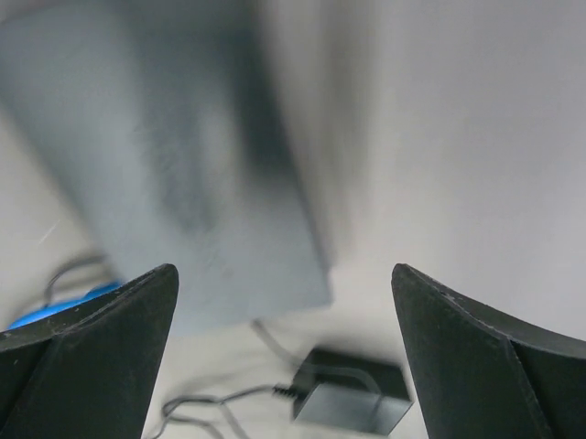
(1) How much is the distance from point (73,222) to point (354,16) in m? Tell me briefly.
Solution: roughly 0.172 meters
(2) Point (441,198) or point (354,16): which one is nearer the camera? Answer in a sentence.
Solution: That would be point (354,16).
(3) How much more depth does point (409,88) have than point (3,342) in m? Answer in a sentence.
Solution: It's 0.082 meters deeper.
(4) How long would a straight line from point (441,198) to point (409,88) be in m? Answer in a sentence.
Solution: It comes to 0.060 meters.
